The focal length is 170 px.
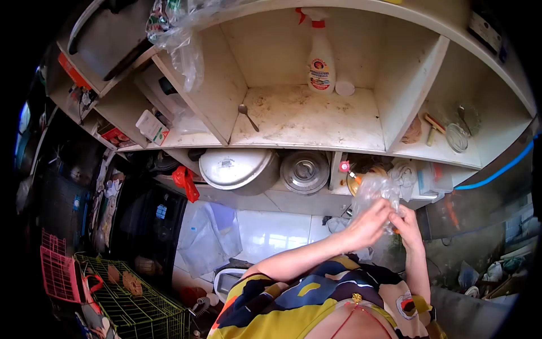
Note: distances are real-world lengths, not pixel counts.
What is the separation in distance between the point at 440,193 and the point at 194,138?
1.026 meters

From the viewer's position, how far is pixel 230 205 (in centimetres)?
134.0

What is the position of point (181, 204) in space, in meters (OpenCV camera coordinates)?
(-1.028, 0.278, 1.577)

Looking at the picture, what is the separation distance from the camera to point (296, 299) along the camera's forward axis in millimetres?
223

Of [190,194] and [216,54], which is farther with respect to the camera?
[190,194]

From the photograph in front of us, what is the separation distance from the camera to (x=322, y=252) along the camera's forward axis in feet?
1.113

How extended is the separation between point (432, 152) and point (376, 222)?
31.9cm

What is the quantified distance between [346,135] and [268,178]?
1.264 ft

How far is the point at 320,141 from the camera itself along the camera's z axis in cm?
45.5

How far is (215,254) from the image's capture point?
1418 millimetres

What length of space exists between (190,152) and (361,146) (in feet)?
2.243

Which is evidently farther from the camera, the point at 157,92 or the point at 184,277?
the point at 184,277

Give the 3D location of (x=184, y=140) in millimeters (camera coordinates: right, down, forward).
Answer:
(-353, -133, 561)

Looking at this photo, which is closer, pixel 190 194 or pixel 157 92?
pixel 157 92

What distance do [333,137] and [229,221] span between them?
1.337 meters

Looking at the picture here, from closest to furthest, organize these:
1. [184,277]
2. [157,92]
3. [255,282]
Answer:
[255,282] → [157,92] → [184,277]

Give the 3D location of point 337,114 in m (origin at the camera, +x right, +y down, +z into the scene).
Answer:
(0.170, -0.185, 0.474)

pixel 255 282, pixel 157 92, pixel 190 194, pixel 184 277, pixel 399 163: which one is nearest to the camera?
pixel 255 282

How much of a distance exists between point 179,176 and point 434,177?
3.918 feet

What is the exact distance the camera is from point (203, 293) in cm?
118.6

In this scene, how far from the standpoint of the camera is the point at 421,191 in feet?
2.076

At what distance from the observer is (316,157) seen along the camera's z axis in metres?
0.697

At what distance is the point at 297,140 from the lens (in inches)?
18.24
